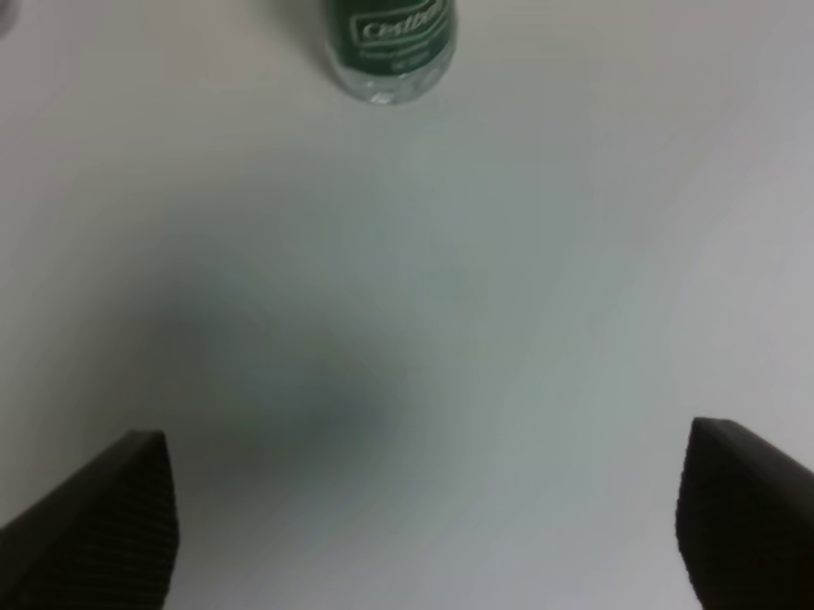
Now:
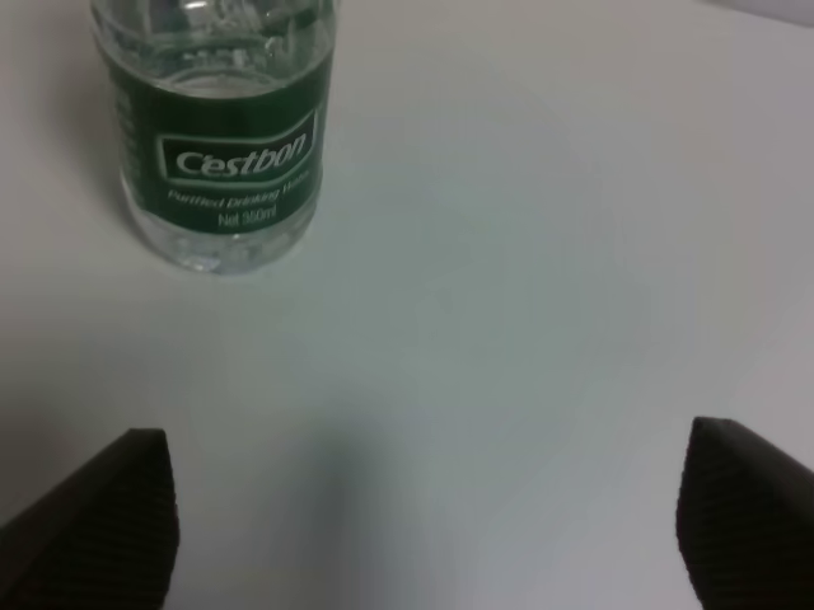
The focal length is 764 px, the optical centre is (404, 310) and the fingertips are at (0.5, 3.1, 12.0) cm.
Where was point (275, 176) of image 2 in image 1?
[425, 29]
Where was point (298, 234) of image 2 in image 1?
[445, 67]
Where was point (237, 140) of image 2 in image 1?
[399, 10]
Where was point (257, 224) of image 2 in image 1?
[417, 64]
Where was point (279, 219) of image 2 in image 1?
[431, 58]
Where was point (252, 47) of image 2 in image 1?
out of view
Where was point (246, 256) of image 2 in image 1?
[411, 89]
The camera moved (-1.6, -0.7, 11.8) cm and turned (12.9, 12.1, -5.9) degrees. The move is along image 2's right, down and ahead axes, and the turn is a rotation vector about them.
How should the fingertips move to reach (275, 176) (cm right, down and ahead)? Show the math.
Match in image 1: (425, 29)
Lens distortion: small, but the parallax is too slight for a reliable depth
Estimated depth ≈ 20.9 cm
Right of the camera = (x − centre x) × depth / focal length = (275 − 404) × 20.9 / 764 = -3.5 cm
Down from the camera = (y − centre y) × depth / focal length = (176 − 310) × 20.9 / 764 = -3.7 cm
Offset = (right, down, depth) − fingertips = (-3.5, -3.7, 20.9) − (0.5, 3.1, 12.0) = (-4.0, -6.8, 8.9) cm
If I closed now, would that point be between the fingertips? no
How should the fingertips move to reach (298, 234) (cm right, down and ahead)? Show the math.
Match in image 1: (445, 67)
Lens distortion: small
Without the rotation = (445, 67) rotated by (-12.9, -12.1, 5.9) degrees = (299, 243)
Disparity in y = 243 − 234 = 9 px, too small to triangulate
Estimated depth ≈ 24.8 cm
Right of the camera = (x − centre x) × depth / focal length = (298 − 404) × 24.8 / 764 = -3.4 cm
Down from the camera = (y − centre y) × depth / focal length = (234 − 310) × 24.8 / 764 = -2.5 cm
Offset = (right, down, depth) − fingertips = (-3.4, -2.5, 24.8) − (0.5, 3.1, 12.0) = (-3.9, -5.6, 12.8) cm
If I closed now, would that point be between the fingertips? no
